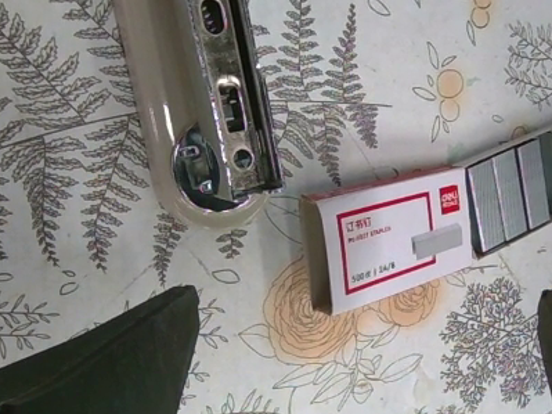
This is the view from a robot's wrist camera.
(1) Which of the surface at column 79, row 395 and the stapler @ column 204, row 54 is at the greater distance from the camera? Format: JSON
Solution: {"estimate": "stapler @ column 204, row 54"}
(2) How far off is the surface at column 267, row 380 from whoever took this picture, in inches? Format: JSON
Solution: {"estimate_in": 8.2}
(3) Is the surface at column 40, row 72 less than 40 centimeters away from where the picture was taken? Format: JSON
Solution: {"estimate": true}
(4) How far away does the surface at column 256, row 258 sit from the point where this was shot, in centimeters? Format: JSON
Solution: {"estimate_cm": 20.1}
